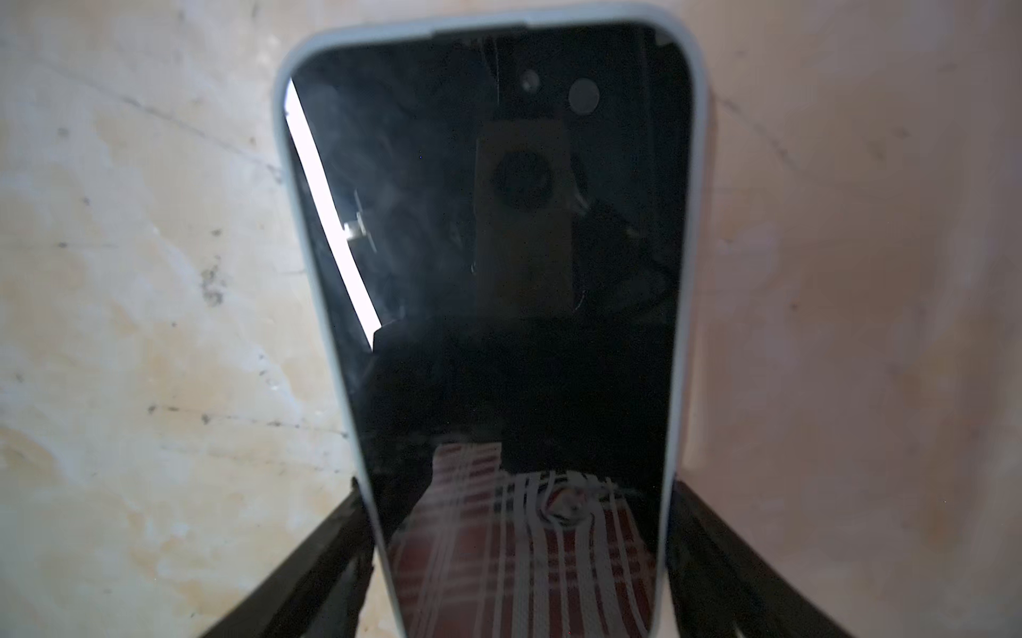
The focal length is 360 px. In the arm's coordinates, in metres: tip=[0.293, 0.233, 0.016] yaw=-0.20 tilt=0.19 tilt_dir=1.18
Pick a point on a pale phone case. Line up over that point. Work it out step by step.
Pale phone case: at (699, 120)
Spot straight below the gripper: (513, 514)
Offset right in the image ≈ 0.038 m
Offset up in the image ≈ 0.088 m
Image right, in the arm's axes = (cos(yaw), sin(yaw)) = (cos(-0.20), sin(-0.20)) = (0.980, -0.199)
Image up, in the arm's axes = (-sin(yaw), cos(yaw)) = (0.199, 0.980)
Move = offset right · image right + offset up · image up = 0.038 · (0.980, -0.199) + 0.088 · (0.199, 0.980) = (0.055, 0.079) m
Target = tip + move = (0.293, 0.233) + (0.055, 0.079) = (0.348, 0.312) m
Length of the move = √(0.055² + 0.079²) = 0.096 m
Lined up already (within 0.02 m)? 0.096 ≥ 0.02, so no
